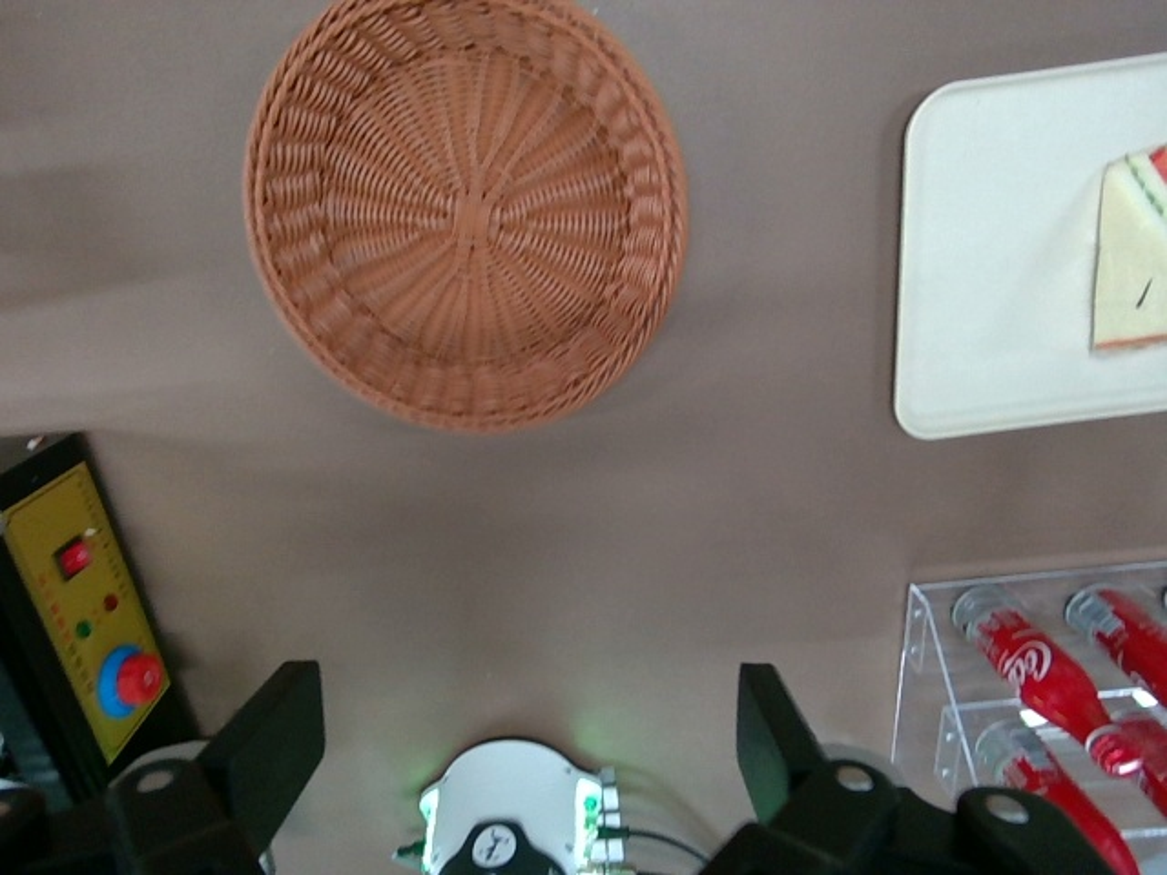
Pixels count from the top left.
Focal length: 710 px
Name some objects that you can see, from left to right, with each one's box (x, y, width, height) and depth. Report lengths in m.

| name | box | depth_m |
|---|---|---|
| black yellow control box | [0, 436, 197, 372] | 0.553 |
| brown wicker basket | [244, 0, 443, 432] | 0.505 |
| clear plastic bin | [892, 563, 275, 310] | 0.641 |
| white rectangular tray | [895, 53, 272, 386] | 0.515 |
| red soda bottle | [952, 585, 189, 192] | 0.543 |
| red soda bottle | [976, 720, 164, 155] | 0.578 |
| red soda bottle | [1065, 587, 102, 117] | 0.612 |

